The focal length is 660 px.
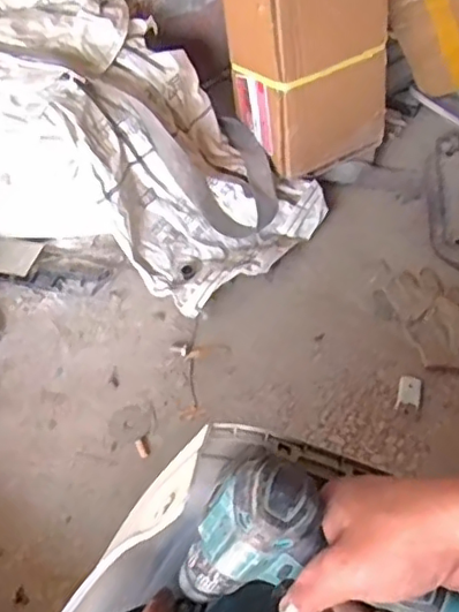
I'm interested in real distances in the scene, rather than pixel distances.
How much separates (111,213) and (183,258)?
16.1 centimetres

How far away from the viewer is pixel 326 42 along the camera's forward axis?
1.360 meters

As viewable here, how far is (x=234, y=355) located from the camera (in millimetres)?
996

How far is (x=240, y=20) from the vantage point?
1.149 m

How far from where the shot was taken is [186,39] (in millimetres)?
1453

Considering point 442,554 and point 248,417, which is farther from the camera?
point 248,417

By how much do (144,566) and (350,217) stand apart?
77.1 centimetres

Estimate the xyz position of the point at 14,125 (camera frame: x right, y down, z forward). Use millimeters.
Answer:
(-336, -283, 1005)

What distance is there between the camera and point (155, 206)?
1099mm

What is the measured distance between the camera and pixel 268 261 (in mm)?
1101

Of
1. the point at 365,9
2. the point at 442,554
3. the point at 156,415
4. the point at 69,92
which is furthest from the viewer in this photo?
the point at 365,9

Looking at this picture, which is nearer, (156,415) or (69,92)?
(156,415)

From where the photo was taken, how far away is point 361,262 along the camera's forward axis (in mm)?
1119

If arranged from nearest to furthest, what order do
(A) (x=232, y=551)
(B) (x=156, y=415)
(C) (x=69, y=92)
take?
1. (A) (x=232, y=551)
2. (B) (x=156, y=415)
3. (C) (x=69, y=92)

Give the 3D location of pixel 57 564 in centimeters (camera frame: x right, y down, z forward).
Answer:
(-20.7, 30.9, 79.8)

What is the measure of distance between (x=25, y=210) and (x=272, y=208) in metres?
0.435

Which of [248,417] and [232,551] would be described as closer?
[232,551]

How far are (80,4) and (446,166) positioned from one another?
30.04 inches

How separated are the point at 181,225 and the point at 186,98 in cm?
25.0

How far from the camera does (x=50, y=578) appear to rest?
2.570 ft

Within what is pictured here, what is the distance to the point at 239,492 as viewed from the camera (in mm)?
404

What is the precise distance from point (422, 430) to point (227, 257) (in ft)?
1.414

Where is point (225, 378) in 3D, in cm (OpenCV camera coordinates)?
(-0.6, 10.5, 95.8)
